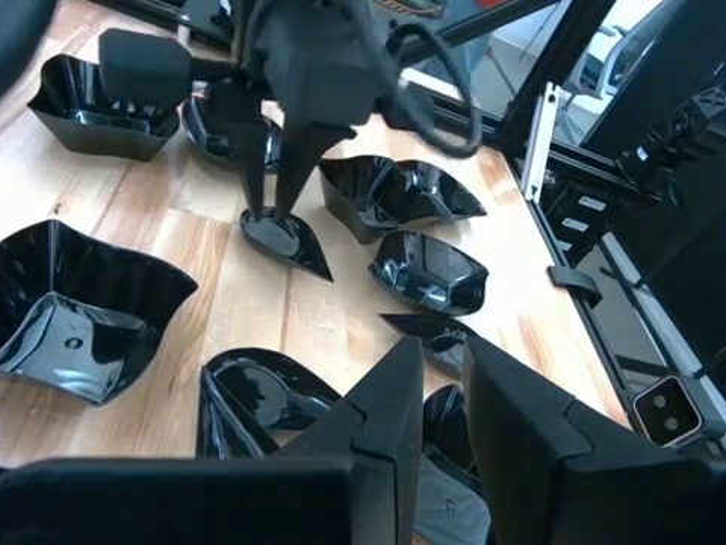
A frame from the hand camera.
Q: Which way is the square black dish at (53, 317) from the gripper, left or right?
A: Left, as far as I can tell.
